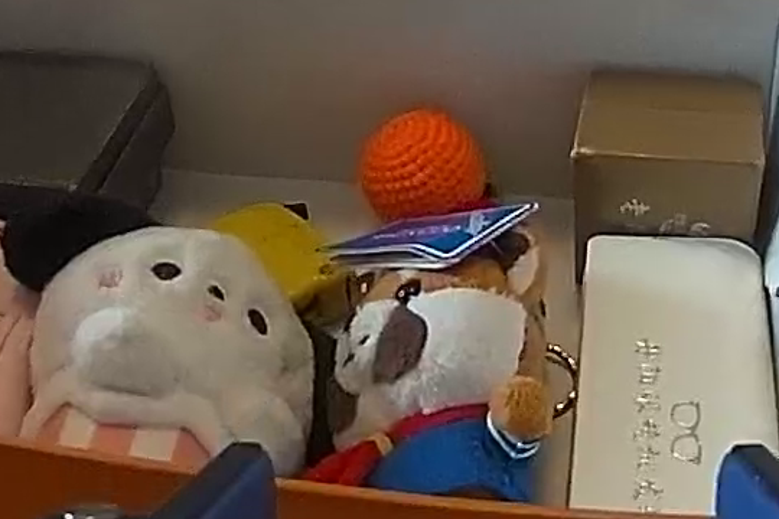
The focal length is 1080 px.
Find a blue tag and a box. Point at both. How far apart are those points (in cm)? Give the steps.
Blue tag: pixel (433, 242), depth ≈ 28.7 cm
Box: pixel (665, 152), depth ≈ 32.5 cm
Difference in the image plane ≈ 7.3 cm
Depth difference = 32.5 − 28.7 = 3.8 cm
Distance = √(difference in the image plane² + depth difference²) = √(7.3² + 3.8²) = 8.2 cm
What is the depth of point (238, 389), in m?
0.259
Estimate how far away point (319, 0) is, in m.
0.352
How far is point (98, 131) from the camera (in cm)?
33.8
